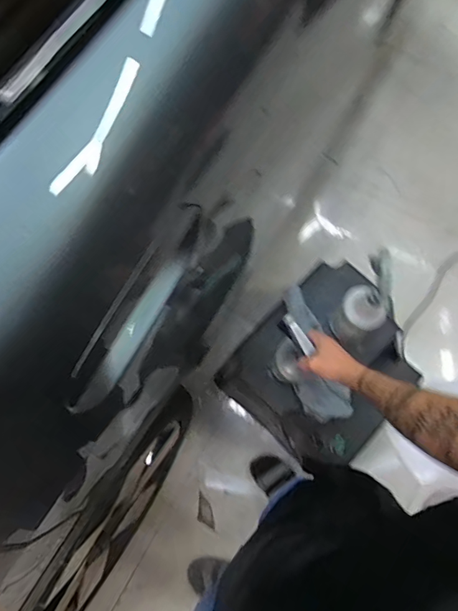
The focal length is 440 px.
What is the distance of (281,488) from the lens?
131.6 centimetres

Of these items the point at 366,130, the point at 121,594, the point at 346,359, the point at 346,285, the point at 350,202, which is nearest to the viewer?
the point at 346,359

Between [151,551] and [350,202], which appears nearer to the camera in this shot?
[151,551]

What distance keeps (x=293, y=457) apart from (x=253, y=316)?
0.449m

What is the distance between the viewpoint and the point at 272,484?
4.364 feet

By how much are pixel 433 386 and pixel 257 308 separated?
65.3 cm

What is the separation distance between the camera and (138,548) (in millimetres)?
1290

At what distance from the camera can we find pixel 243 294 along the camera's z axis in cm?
142.1

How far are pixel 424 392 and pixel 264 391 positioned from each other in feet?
1.756

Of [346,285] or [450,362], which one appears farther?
[450,362]

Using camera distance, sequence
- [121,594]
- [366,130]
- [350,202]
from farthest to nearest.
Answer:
[350,202]
[366,130]
[121,594]

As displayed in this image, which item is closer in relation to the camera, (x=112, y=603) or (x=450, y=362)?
(x=112, y=603)

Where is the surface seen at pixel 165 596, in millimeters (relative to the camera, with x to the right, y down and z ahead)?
(-178, 813, 1239)

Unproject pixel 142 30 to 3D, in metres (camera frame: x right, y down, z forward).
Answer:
(-0.375, -1.197, 1.926)

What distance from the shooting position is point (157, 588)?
4.096 feet

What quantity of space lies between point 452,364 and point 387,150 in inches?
30.75

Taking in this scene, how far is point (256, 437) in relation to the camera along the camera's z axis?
4.467 feet

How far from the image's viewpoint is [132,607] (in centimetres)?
122.9

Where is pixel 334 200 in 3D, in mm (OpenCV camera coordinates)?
(410, -407, 1721)

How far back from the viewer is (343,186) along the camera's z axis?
1.627 meters

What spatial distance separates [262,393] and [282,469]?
1.347 feet

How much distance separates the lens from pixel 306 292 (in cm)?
107.3

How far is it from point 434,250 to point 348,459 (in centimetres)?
83.5
